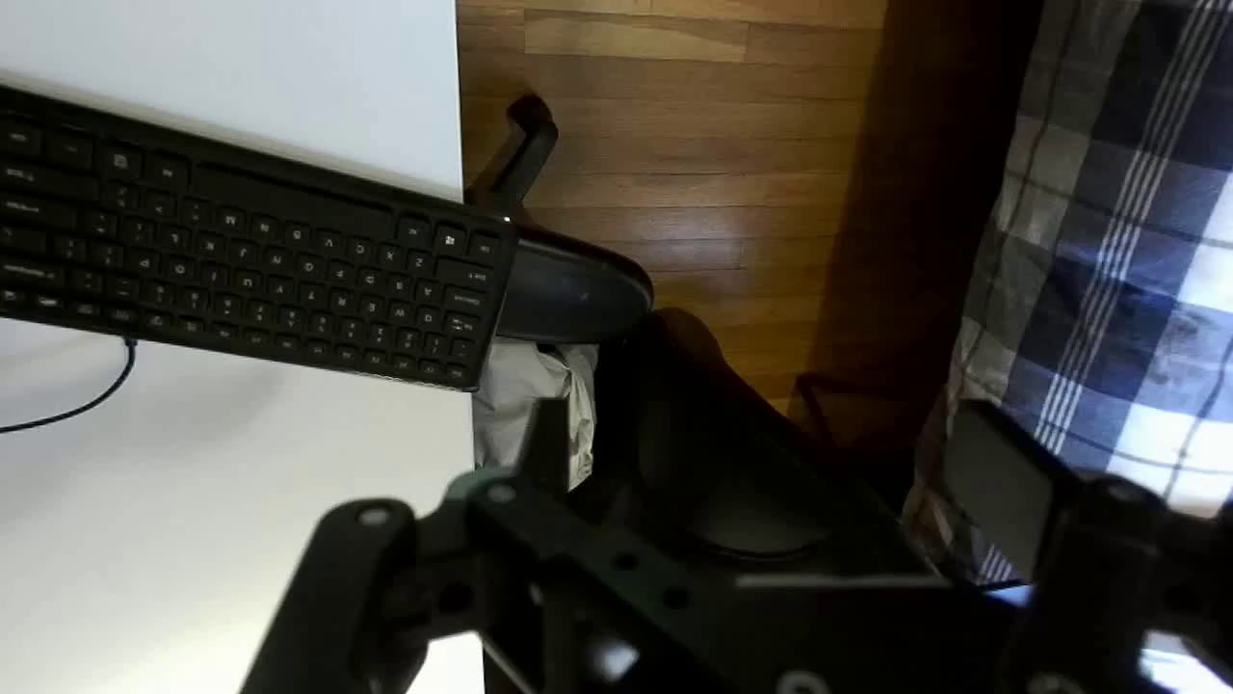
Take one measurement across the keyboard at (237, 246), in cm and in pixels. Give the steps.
Actual size ≈ 13.4 cm
Opposite edges: (212, 350), (261, 153)
Apparent size = √((261 − 212)² + (350 − 153)²) = 203 px
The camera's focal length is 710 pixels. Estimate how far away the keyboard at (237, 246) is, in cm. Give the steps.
Distance from the camera = focal length × actual size ÷ apparent size = 710 × 13.4 ÷ 203 = 46.9 cm
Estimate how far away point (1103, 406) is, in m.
0.79
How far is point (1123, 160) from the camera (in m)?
0.72
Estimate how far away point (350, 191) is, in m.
0.45
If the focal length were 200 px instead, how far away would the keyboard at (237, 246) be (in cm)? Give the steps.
Distance from the camera = focal length × actual size ÷ apparent size = 200 × 13.4 ÷ 203 = 13.2 cm
